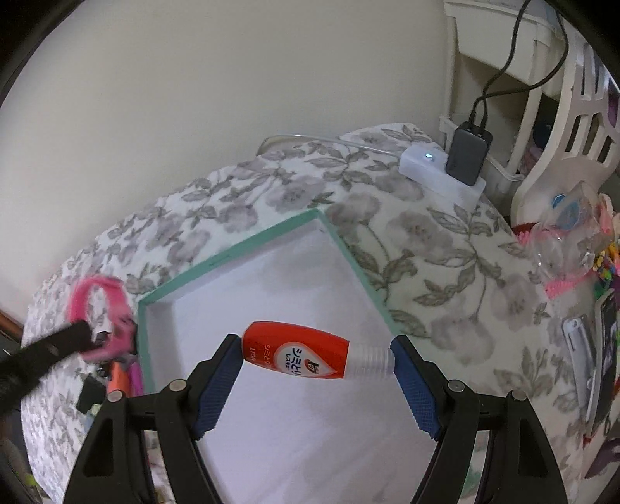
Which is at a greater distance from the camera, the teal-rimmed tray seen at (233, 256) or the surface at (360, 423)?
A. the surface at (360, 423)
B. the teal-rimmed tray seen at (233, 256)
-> B
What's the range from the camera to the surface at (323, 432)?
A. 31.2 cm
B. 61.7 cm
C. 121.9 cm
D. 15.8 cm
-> D
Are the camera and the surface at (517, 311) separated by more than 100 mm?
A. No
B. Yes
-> B
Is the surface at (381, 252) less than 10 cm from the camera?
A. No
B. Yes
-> A
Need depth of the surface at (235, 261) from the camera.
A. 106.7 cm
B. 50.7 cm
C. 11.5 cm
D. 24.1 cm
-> D
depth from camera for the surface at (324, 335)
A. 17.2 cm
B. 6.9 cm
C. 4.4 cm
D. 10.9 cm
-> D
